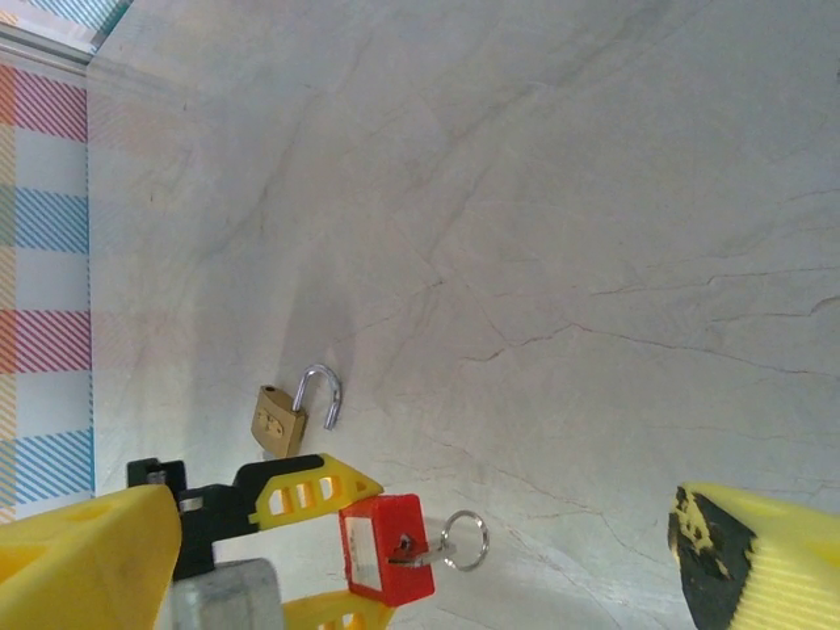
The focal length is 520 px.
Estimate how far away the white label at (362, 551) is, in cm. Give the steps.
Real size ≈ 2.8 cm
Edges: (359, 517), (366, 585)
Size in pixels = √((366 - 359)² + (585 - 517)²) = 68 px
Depth = focal length · real size / size in pixels = 520 · 2.8 / 68 = 21.4 cm
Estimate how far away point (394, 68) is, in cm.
32.2
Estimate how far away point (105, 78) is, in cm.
68.9
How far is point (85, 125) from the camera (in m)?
0.794
